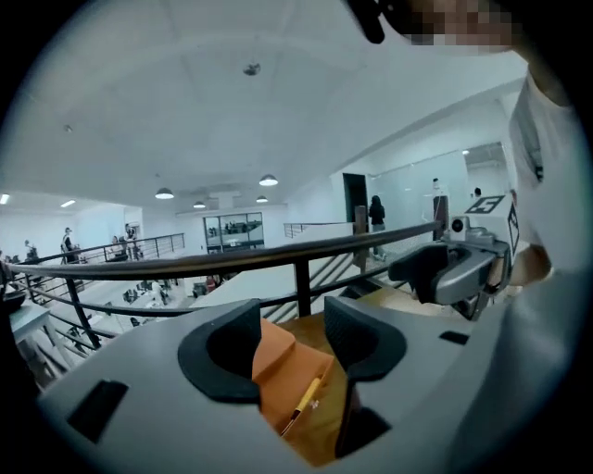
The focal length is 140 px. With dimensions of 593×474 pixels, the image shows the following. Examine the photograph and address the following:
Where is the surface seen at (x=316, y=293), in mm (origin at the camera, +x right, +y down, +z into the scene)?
(100, 264, 586)

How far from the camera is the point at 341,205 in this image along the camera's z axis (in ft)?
10.79

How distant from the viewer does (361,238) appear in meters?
0.60

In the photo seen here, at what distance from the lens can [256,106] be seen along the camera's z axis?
1984 mm

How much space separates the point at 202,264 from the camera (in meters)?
0.42

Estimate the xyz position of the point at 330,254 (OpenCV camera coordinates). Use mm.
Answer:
(147, 83, 551)

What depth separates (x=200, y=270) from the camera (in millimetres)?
428

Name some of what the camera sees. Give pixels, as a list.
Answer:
- screwdriver (305, 400)

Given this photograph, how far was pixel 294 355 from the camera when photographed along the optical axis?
0.29 meters

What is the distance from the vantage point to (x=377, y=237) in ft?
2.05

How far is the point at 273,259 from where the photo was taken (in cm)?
48.5

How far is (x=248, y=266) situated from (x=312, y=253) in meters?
0.24

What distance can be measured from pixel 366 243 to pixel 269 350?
567 millimetres
